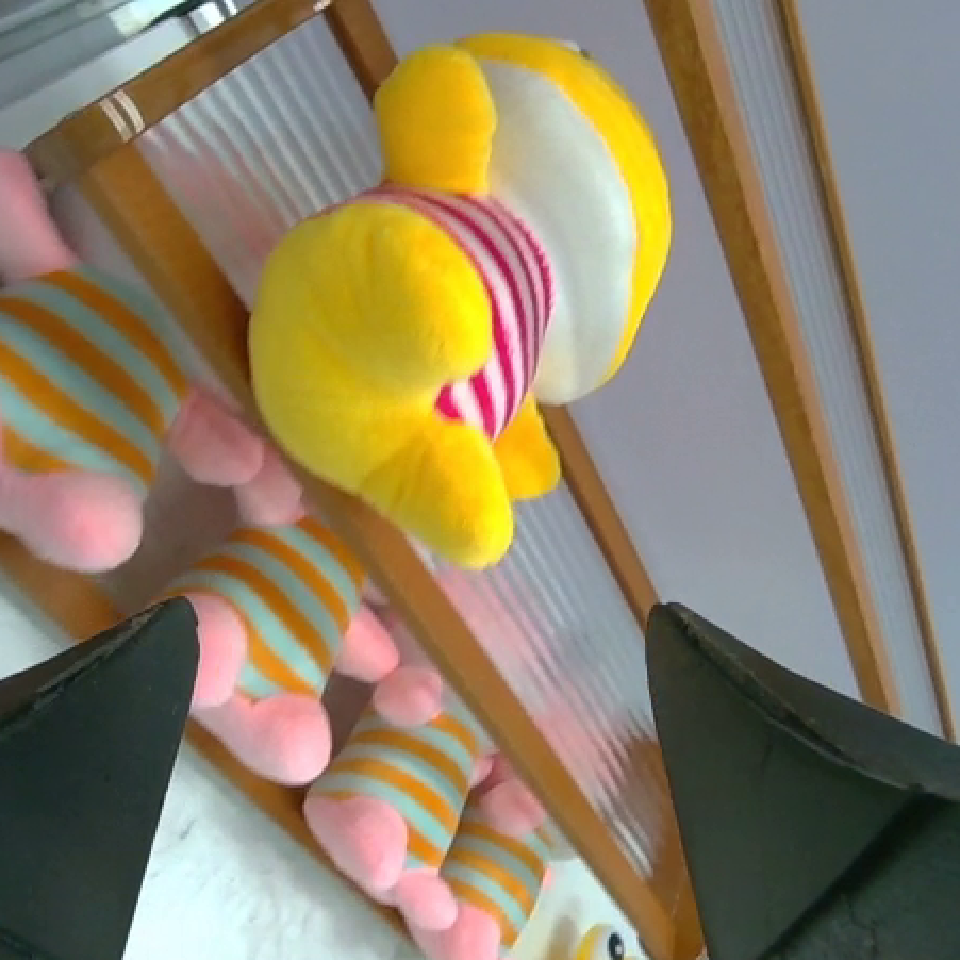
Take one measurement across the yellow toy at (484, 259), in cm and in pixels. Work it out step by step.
True size ≈ 14.7 cm
Endpoints: (338, 483), (605, 76)
Size in the image = √((605 − 338)² + (483 − 76)²) = 487 px
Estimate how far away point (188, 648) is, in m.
0.144
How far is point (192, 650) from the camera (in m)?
0.145
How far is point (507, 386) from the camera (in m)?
0.235
